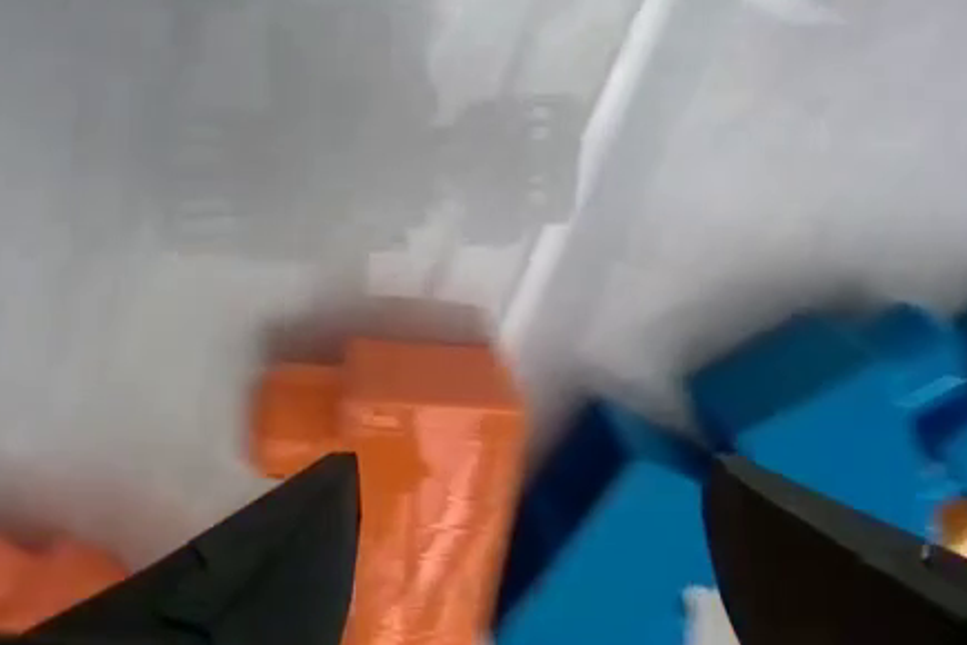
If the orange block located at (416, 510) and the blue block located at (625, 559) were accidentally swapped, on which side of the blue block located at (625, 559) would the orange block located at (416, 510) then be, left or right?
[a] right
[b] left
[a]
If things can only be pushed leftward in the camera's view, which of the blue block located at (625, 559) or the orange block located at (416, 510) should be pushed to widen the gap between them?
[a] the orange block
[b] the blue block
[a]
